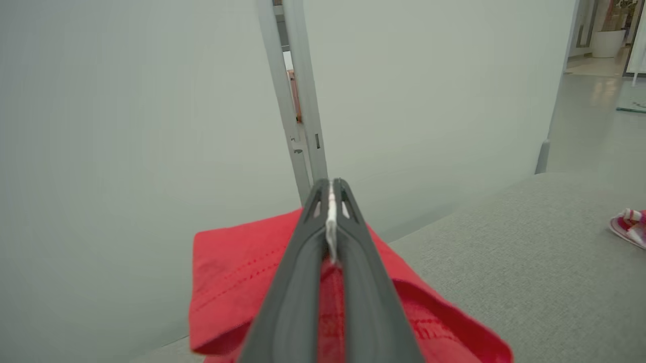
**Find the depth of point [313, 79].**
20.3 inches

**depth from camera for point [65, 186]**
16.2 inches

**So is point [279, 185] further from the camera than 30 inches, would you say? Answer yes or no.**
no

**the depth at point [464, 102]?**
27.8 inches

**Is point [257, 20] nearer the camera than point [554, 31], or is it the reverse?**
point [257, 20]

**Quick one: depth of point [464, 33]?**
24.4 inches

